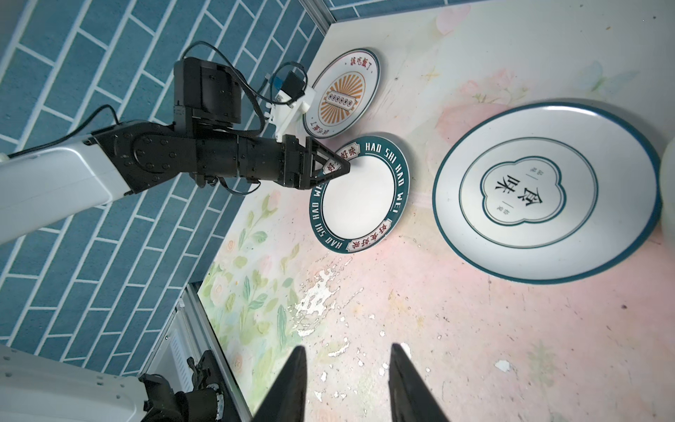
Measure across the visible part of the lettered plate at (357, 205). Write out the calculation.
Physical span ≈ 18.1 cm
Opposite edges: (328, 248), (394, 144)
Apparent span = √((394 - 328)² + (248 - 144)²) = 123 px
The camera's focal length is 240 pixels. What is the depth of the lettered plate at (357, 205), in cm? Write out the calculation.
Depth = focal length × physical span / apparent span = 240 × 18.1 / 123 = 35.3 cm
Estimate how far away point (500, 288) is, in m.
0.248
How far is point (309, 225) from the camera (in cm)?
42.8
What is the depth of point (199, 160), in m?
0.268
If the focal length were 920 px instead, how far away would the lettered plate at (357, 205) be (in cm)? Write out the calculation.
Depth = focal length × physical span / apparent span = 920 × 18.1 / 123 = 135.4 cm
